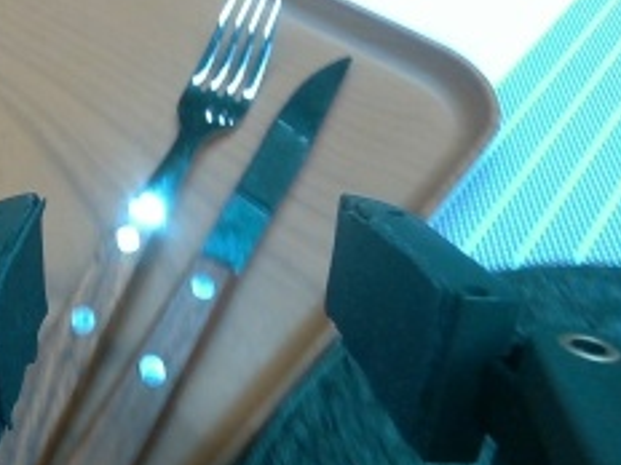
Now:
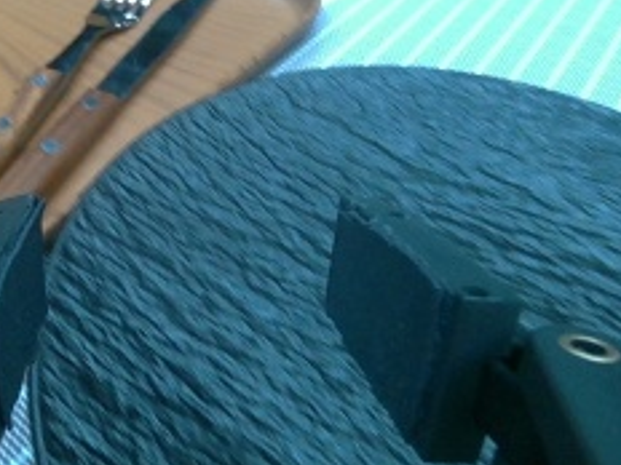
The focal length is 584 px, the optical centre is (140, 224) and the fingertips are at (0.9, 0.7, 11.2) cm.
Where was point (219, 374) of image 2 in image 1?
out of view
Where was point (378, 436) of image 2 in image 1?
out of view
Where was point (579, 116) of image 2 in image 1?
out of view
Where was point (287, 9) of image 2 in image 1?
[446, 109]
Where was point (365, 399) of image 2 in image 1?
out of view
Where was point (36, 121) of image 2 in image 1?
[125, 308]
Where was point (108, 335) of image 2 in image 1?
out of view
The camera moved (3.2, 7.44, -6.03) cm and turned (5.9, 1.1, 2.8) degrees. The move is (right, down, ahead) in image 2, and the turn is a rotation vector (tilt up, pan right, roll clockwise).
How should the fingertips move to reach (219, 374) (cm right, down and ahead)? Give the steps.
In image 1: out of view, so can't triangulate
Depth by eye: about 13.9 cm
Right of the camera = (x - centre x) * depth / focal length = (219 - 140) * 13.9 / 584 = 1.9 cm
Down from the camera = (y - centre y) * depth / focal length = (374 - 224) * 13.9 / 584 = 3.6 cm
From the fingertips = (right, down, depth) - fingertips = (1.9, 3.6, 13.9) - (0.9, 0.7, 11.2) = (1.0, 2.9, 2.7) cm
Between the fingers? no
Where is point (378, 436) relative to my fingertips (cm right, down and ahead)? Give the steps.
In image 1: out of view, so can't triangulate
Depth by eye: about 13.0 cm
Right of the camera = (x - centre x) * depth / focal length = (378 - 140) * 13.0 / 584 = 5.3 cm
Down from the camera = (y - centre y) * depth / focal length = (436 - 224) * 13.0 / 584 = 4.7 cm
From the fingertips = (right, down, depth) - fingertips = (5.3, 4.7, 13.0) - (0.9, 0.7, 11.2) = (4.4, 4.0, 1.8) cm
Between the fingers? no
